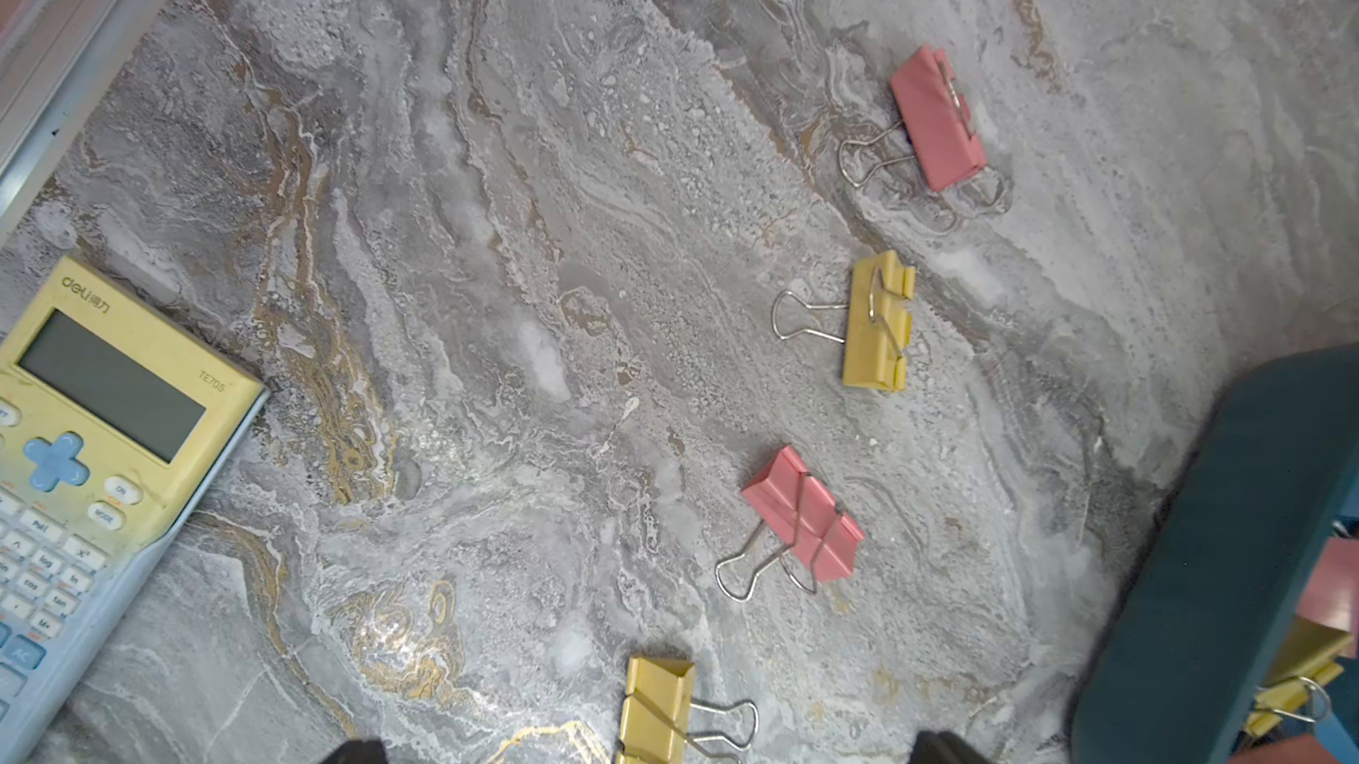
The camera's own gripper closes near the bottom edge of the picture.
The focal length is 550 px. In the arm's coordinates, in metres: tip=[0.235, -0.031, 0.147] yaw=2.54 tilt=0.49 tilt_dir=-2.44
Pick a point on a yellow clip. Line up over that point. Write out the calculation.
Yellow clip: pixel (884, 280)
Going straight down, the gripper lands at: (603, 572)
Gap right in the image: about 0.111 m
Gap up in the image: about 0.110 m
Image right, in the arm's axes = (cos(yaw), sin(yaw)) = (cos(2.54), sin(2.54)) = (-0.824, 0.566)
Image up, in the arm's axes = (-sin(yaw), cos(yaw)) = (-0.566, -0.824)
Move = gap right * image right + gap up * image up = 0.111 * (-0.824, 0.566) + 0.110 * (-0.566, -0.824) = (-0.154, -0.028) m
New position = tip + move = (0.235, -0.031) + (-0.154, -0.028) = (0.081, -0.059) m
Distance to move = sqrt((-0.154)^2 + (-0.028)^2) = 0.157 m
Lined up already (within 0.02 m)? 0.157 >= 0.02, so no
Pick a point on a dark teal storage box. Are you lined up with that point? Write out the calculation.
Dark teal storage box: pixel (1213, 599)
Going straight down, the gripper lands at: (603, 572)
Gap right in the image: about 0.234 m
Gap up in the image: about -0.008 m
Image right, in the arm's axes = (cos(yaw), sin(yaw)) = (cos(2.54), sin(2.54)) = (-0.824, 0.566)
Image up, in the arm's axes = (-sin(yaw), cos(yaw)) = (-0.566, -0.824)
Move = gap right * image right + gap up * image up = 0.234 * (-0.824, 0.566) + (-0.008) * (-0.566, -0.824) = (-0.188, 0.139) m
New position = tip + move = (0.235, -0.031) + (-0.188, 0.139) = (0.047, 0.108) m
Distance to move = sqrt((-0.188)^2 + 0.139^2) = 0.234 m
Lined up (within 0.02 m)? 0.234 >= 0.02, so no
